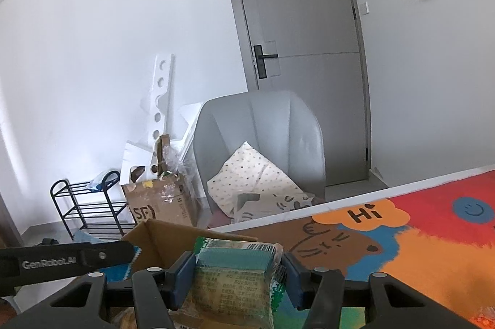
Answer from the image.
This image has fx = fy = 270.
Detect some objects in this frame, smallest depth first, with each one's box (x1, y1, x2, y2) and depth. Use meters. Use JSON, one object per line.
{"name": "brown cardboard box", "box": [122, 219, 256, 272], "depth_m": 0.317}
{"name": "white patterned pillow", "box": [207, 142, 303, 218], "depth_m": 0.957}
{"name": "gray chair", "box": [193, 91, 325, 212], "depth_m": 0.984}
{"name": "brown cardboard box", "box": [122, 174, 197, 226], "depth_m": 1.661}
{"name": "black metal rack", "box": [50, 170, 136, 240], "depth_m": 2.013}

